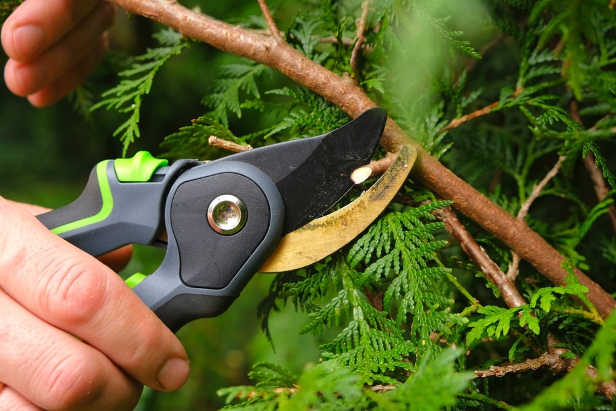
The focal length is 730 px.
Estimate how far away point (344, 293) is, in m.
0.262
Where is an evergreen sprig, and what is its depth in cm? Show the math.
Position in the image: (140, 84)
Opposite edges: (114, 135), (170, 29)
Size in pixels = sqrt((170 - 114)**2 + (135 - 29)**2) = 120 px
True size ~ 5.2 cm
Depth = focal length * true size / size in pixels = 730 * 5.2 / 120 = 31.6 cm
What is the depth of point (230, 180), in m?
0.257
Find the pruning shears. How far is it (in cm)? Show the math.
Position in the image: (229, 213)
Opposite edges: (53, 231), (408, 170)
Size in pixels = sqrt((408 - 53)**2 + (231 - 170)**2) = 360 px
True size ~ 12.7 cm
Depth = focal length * true size / size in pixels = 730 * 12.7 / 360 = 25.8 cm
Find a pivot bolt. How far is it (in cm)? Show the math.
Position in the image: (226, 214)
Opposite edges: (223, 195), (231, 234)
Size in pixels = sqrt((231 - 223)**2 + (234 - 195)**2) = 40 px
True size ~ 1.4 cm
Depth = focal length * true size / size in pixels = 730 * 1.4 / 40 = 25.5 cm
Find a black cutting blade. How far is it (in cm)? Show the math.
Position in the image: (316, 166)
Opposite edges: (278, 189), (384, 126)
Size in pixels = sqrt((384 - 278)**2 + (189 - 126)**2) = 123 px
True size ~ 4.3 cm
Depth = focal length * true size / size in pixels = 730 * 4.3 / 123 = 25.5 cm
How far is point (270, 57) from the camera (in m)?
0.275
